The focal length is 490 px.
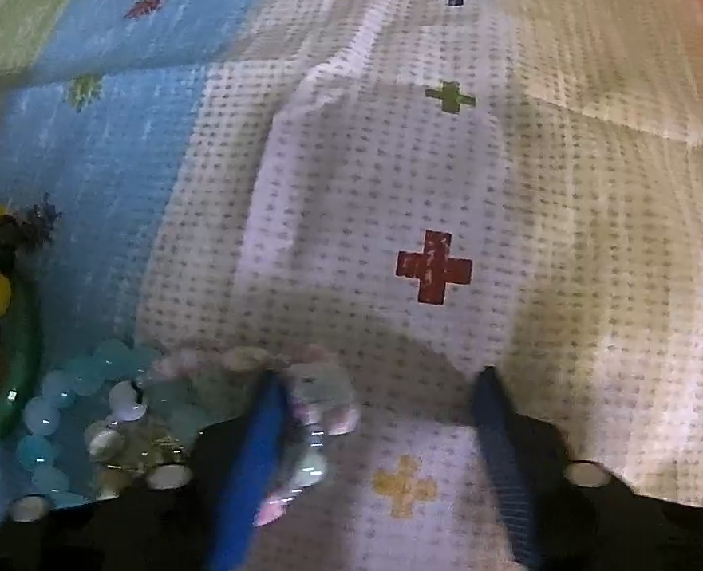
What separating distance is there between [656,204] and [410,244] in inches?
3.12

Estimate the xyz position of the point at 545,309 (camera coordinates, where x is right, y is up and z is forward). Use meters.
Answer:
(0.051, -0.007, 0.122)

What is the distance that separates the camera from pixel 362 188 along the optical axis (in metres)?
0.137

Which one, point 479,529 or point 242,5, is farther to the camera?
point 242,5

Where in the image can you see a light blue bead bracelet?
(68, 392)

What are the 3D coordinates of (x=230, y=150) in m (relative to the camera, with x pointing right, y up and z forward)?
(-0.038, 0.042, 0.147)

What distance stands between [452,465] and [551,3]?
17.8 centimetres

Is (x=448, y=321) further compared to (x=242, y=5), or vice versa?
(x=242, y=5)

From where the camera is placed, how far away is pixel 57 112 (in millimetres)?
165

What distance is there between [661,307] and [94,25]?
0.254 metres

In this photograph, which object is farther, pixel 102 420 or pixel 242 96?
pixel 242 96

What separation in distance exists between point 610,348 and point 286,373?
0.085 m

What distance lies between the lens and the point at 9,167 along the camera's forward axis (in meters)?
0.160

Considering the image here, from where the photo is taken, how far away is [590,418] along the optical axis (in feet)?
0.368

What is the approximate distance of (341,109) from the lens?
0.148 metres

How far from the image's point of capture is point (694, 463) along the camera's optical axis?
106 millimetres

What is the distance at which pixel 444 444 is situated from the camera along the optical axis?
11.3cm

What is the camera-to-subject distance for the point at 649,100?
0.144 metres
